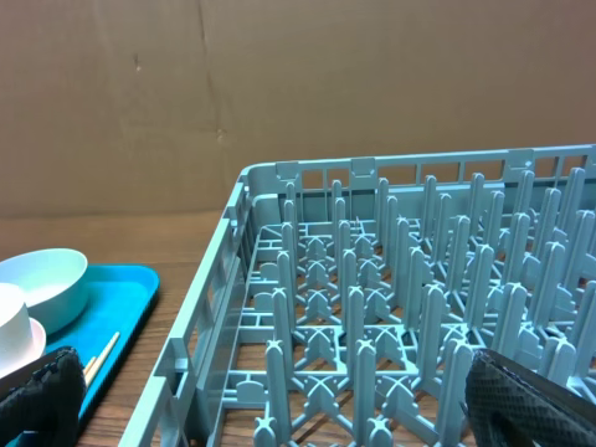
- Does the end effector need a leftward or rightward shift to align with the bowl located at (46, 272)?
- Left
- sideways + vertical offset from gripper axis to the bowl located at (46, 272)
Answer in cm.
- Left by 26.0 cm and down by 17.1 cm
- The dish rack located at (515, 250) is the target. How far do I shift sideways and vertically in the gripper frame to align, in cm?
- Right by 21.6 cm and down by 10.1 cm
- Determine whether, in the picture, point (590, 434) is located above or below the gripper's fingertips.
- Below
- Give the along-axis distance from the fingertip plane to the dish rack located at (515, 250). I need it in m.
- 0.246 m
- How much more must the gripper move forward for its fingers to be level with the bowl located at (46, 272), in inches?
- 12.5 in
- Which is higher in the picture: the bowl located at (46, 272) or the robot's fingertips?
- The bowl located at (46, 272)
